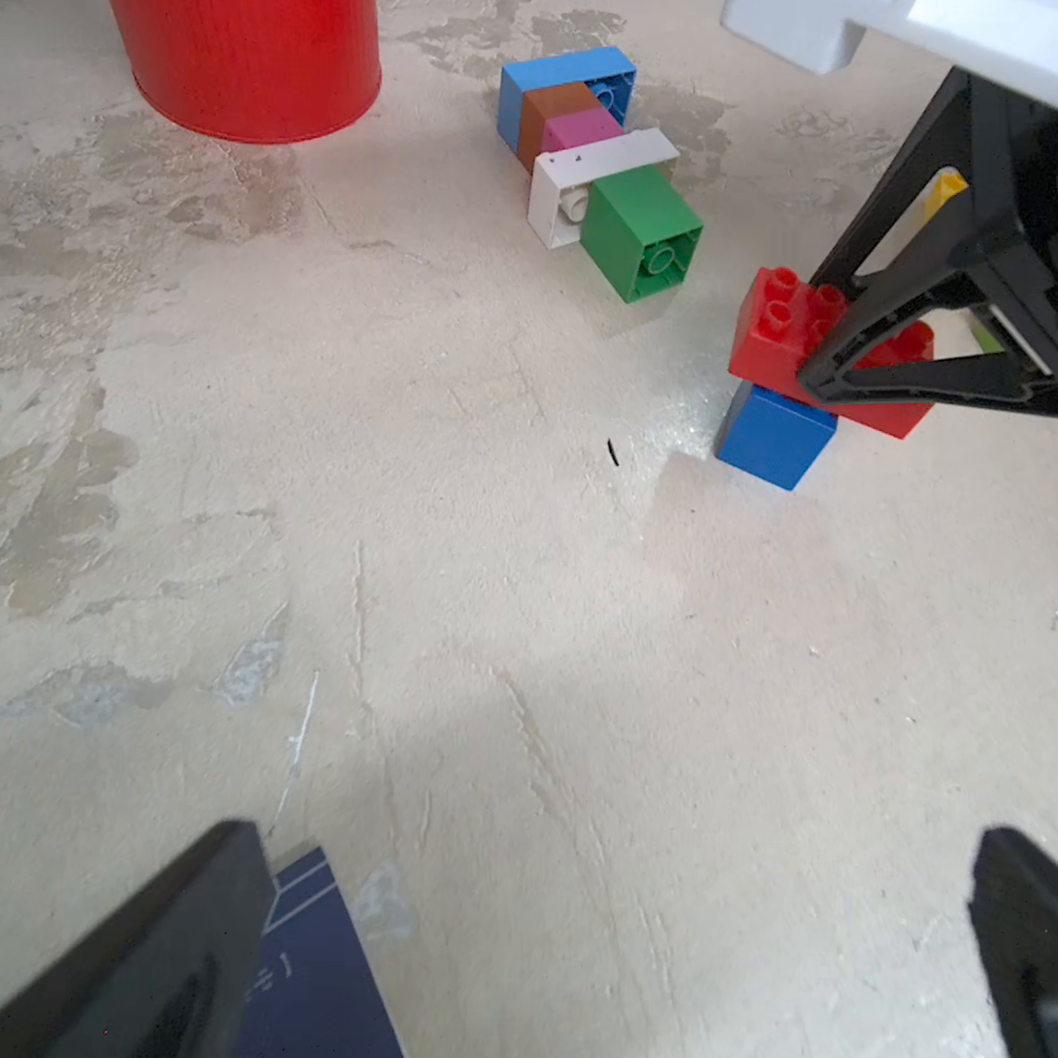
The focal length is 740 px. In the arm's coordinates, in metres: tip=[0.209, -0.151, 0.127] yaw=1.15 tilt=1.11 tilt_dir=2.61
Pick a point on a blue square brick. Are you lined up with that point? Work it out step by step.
Blue square brick: pixel (775, 438)
Where the gripper would land if lowered straight down: (544, 941)
Gap right in the picture: about 0.070 m
Gap up in the picture: about 0.140 m
Picture right, in the arm's axes = (cos(yaw), sin(yaw)) = (cos(1.15), sin(1.15)) = (0.408, 0.913)
Picture up, in the arm's axes = (-sin(yaw), cos(yaw)) = (-0.913, 0.408)
Move = gap right * picture right + gap up * picture up = 0.070 * (0.408, 0.913) + 0.140 * (-0.913, 0.408) = (-0.099, 0.121) m
Goal = tip + move = (0.209, -0.151) + (-0.099, 0.121) = (0.110, -0.030) m
Length of the move = sqrt((-0.099)^2 + 0.121^2) = 0.156 m
Lined up (within 0.02 m)? 0.156 >= 0.02, so no
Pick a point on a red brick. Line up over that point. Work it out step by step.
Red brick: pixel (782, 325)
Where the gripper would land if lowered straight down: (544, 941)
Gap right in the picture: about 0.060 m
Gap up in the picture: about 0.154 m
Picture right, in the arm's axes = (cos(yaw), sin(yaw)) = (cos(1.15), sin(1.15)) = (0.408, 0.913)
Picture up, in the arm's axes = (-sin(yaw), cos(yaw)) = (-0.913, 0.408)
Move = gap right * picture right + gap up * picture up = 0.060 * (0.408, 0.913) + 0.154 * (-0.913, 0.408) = (-0.116, 0.118) m
Goal = tip + move = (0.209, -0.151) + (-0.116, 0.118) = (0.093, -0.033) m
Length of the move = sqrt((-0.116)^2 + 0.118^2) = 0.165 m
Lined up before moving (within 0.02 m)? 0.165 >= 0.02, so no
